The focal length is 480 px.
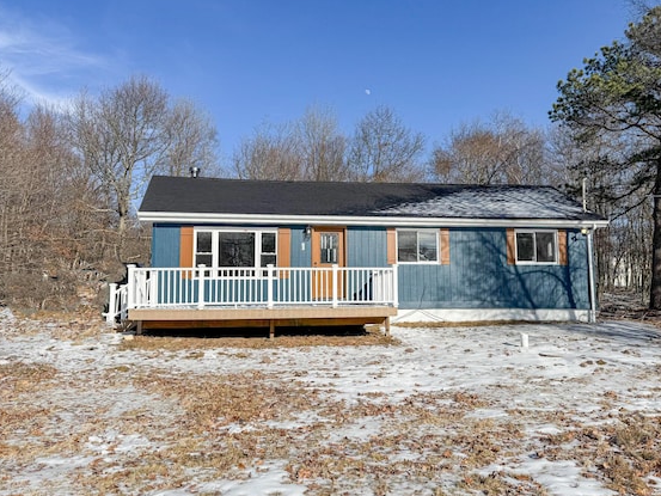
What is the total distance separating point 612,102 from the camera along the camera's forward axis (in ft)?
46.0

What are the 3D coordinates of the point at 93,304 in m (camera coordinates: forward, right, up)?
(14.75, -7.20, -1.71)

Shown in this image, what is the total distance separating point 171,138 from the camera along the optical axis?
26783 mm

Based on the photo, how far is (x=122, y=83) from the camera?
25937 mm

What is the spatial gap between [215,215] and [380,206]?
171 inches

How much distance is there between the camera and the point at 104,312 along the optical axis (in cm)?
1327

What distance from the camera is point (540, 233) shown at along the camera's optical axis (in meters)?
12.6

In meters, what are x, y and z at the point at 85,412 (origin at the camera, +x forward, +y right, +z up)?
(5.29, -2.67, -1.80)

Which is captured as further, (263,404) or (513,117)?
(513,117)

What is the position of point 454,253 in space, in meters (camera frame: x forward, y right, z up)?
(12.36, 3.26, -0.16)

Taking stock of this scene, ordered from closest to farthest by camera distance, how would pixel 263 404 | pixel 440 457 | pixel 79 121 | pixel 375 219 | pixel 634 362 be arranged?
pixel 440 457
pixel 263 404
pixel 634 362
pixel 375 219
pixel 79 121

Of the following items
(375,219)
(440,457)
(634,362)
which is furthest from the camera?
(375,219)

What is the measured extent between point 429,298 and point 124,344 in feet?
23.6

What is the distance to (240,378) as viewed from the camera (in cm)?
691

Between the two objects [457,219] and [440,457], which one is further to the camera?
[457,219]

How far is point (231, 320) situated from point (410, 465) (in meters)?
6.65

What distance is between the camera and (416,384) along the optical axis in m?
6.47

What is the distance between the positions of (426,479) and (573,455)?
1.37m

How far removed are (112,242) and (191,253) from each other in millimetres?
12091

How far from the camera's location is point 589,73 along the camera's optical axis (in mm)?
14566

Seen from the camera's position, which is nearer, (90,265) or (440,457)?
(440,457)

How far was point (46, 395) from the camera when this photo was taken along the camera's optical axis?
6038 millimetres

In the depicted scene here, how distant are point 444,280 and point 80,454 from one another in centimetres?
970
